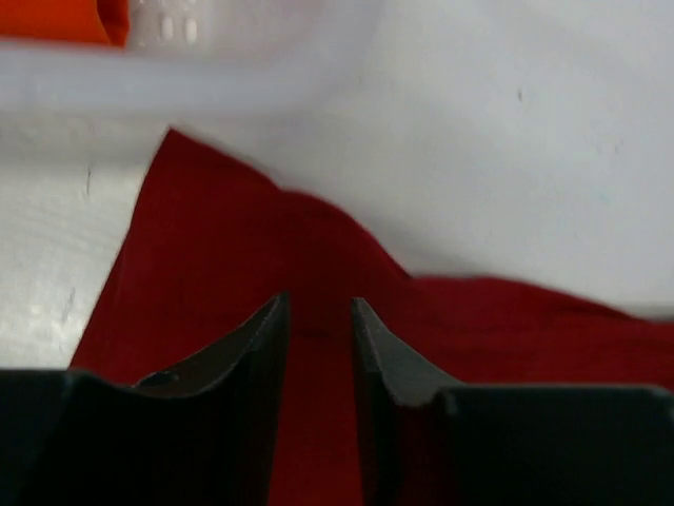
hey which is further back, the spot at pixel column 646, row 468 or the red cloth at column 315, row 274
red cloth at column 315, row 274

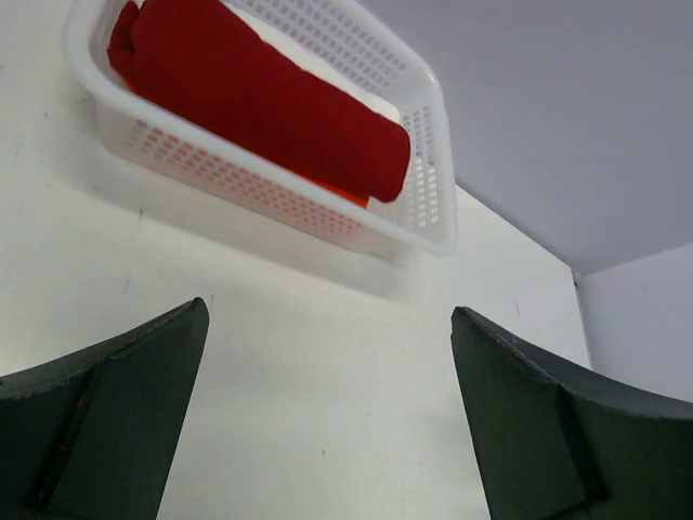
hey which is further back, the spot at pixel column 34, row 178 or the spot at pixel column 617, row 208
spot at pixel column 617, row 208

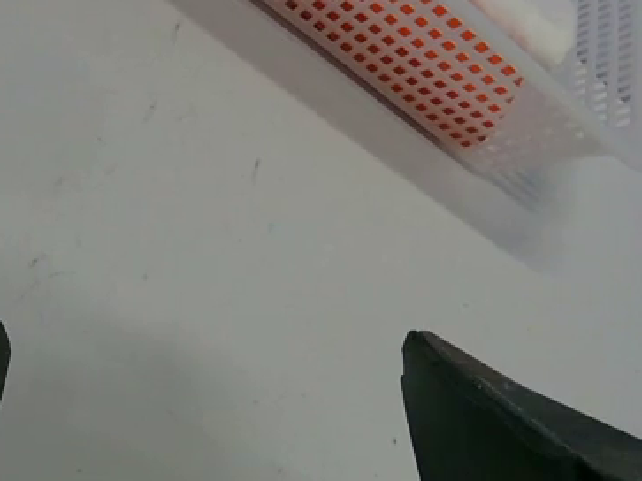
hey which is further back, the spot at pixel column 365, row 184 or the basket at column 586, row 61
basket at column 586, row 61

